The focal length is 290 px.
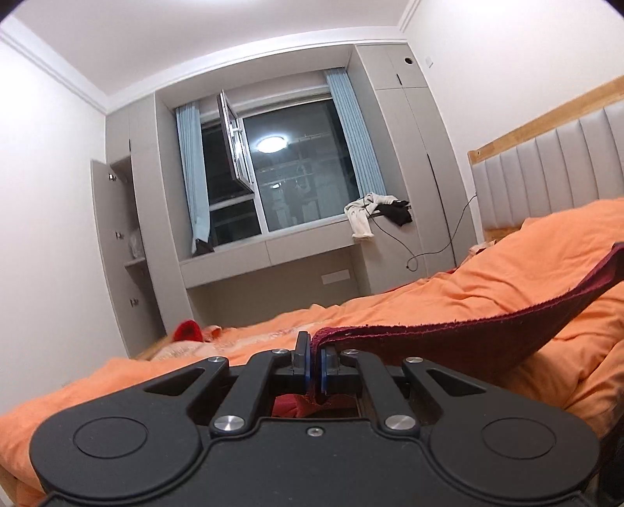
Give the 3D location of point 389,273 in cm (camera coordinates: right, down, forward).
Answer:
(56.0, 2.2, 217.8)

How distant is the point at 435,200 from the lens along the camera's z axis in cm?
218.8

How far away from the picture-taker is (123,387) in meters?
0.594

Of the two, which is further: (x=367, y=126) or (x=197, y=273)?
(x=367, y=126)

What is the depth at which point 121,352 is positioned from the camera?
1.784m

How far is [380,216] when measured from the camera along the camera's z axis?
2158mm

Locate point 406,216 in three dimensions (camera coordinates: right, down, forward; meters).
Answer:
(0.696, -0.414, 2.138)

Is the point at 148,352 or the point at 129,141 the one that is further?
the point at 129,141

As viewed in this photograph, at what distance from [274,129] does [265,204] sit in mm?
869

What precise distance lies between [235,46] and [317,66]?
2.769ft

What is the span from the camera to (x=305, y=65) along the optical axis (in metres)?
2.324

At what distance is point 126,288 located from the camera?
2.062m

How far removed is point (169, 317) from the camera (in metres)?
2.106

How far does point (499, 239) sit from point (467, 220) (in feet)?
2.219

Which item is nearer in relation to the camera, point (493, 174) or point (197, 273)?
point (493, 174)

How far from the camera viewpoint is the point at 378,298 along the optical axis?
1.583 metres

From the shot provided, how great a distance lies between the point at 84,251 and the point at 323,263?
6.771 feet

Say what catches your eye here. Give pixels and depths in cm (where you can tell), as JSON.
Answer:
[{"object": "dark red knit garment", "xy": [449, 335]}, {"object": "orange-quilted bed", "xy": [488, 281], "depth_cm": 78.1}]
